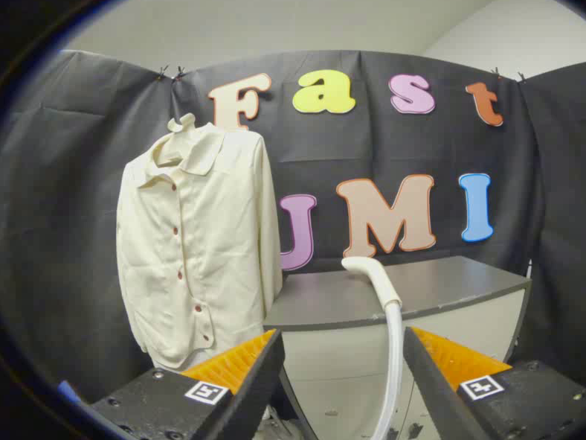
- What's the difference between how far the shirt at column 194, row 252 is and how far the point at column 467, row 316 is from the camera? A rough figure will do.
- 0.13 m
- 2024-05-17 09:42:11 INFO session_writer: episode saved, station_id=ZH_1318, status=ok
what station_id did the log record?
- The log recorded station_id ZH_1318.
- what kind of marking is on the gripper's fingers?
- Each finger has a square black-and-white fiducial-style tag on it.
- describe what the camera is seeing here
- A gripper with two orange-and-black fingers faces a cream button-up shirt on a hanger, a white hose with a nozzle-like head, and a grey-topped cabinet, with colourful letters on a black curtain behind.
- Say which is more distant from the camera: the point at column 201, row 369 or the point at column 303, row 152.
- The point at column 303, row 152
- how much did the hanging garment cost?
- Can't tell from the photo, there's no price visible.
